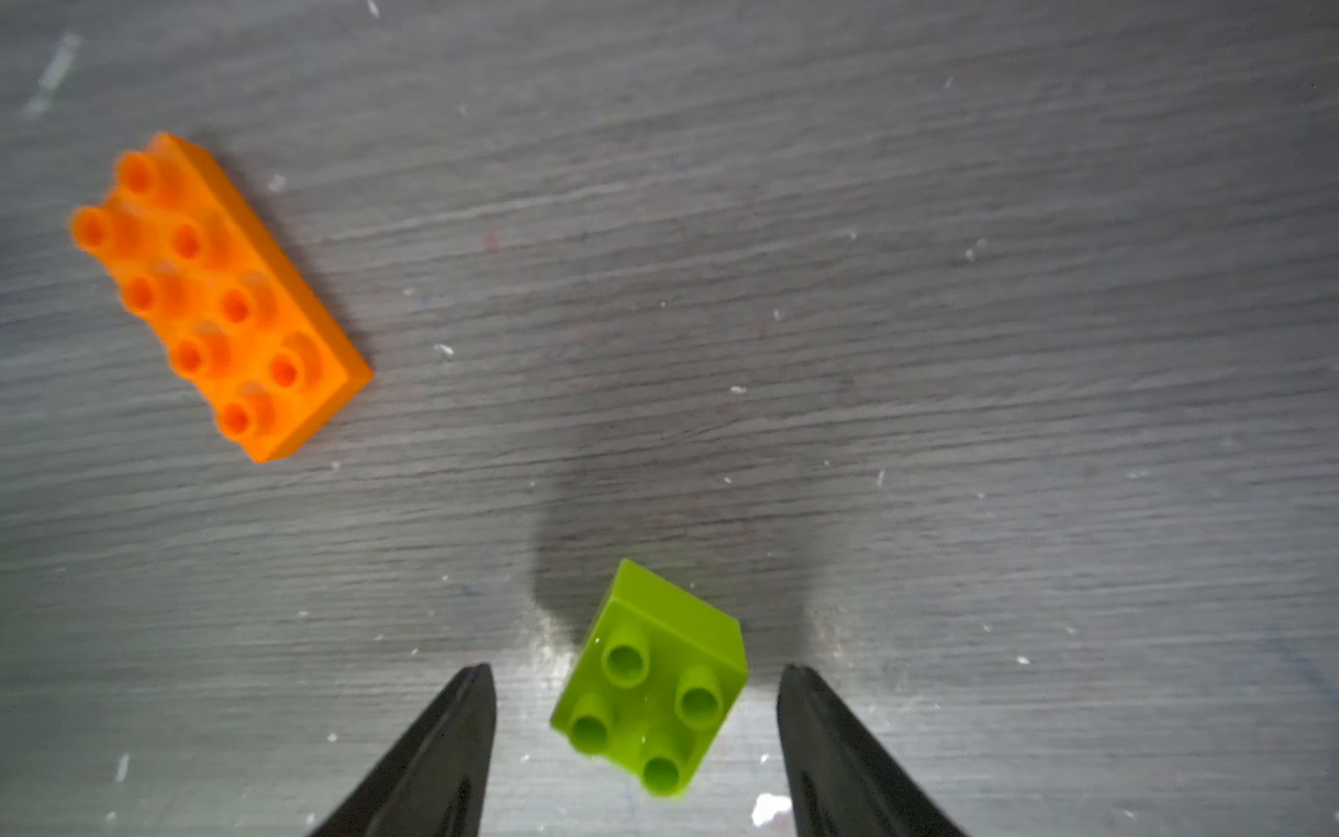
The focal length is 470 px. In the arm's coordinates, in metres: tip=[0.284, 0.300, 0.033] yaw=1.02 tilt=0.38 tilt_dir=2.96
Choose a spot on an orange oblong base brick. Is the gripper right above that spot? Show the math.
Orange oblong base brick: pixel (174, 234)
Where the gripper would land: (653, 687)
Error right in the picture ~ -0.101 m
Error up in the picture ~ 0.085 m
Picture right, in the arm's axes = (cos(yaw), sin(yaw)) = (cos(1.02), sin(1.02)) = (0.523, 0.852)
Picture up, in the arm's axes = (-sin(yaw), cos(yaw)) = (-0.852, 0.523)
Move = error right * picture right + error up * picture up = -0.101 * (0.523, 0.852) + 0.085 * (-0.852, 0.523) = (-0.125, -0.042) m
New position = tip + move = (0.284, 0.300) + (-0.125, -0.042) = (0.159, 0.258) m
Length of the move = sqrt((-0.125)**2 + (-0.042)**2) = 0.132 m
Lined up (within 0.02 m)? 0.132 >= 0.02, so no
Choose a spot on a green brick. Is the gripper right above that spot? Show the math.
Green brick: pixel (657, 678)
Where the gripper would land: (653, 687)
Error right in the picture ~ 0.001 m
Error up in the picture ~ 0.004 m
Picture right, in the arm's axes = (cos(yaw), sin(yaw)) = (cos(1.02), sin(1.02)) = (0.523, 0.852)
Picture up, in the arm's axes = (-sin(yaw), cos(yaw)) = (-0.852, 0.523)
Move = error right * picture right + error up * picture up = 0.001 * (0.523, 0.852) + 0.004 * (-0.852, 0.523) = (-0.003, 0.003) m
New position = tip + move = (0.284, 0.300) + (-0.003, 0.003) = (0.281, 0.303) m
Length of the move = sqrt((-0.003)**2 + 0.003**2) = 0.004 m
Lined up (within 0.02 m)? 0.004 < 0.02, so yes
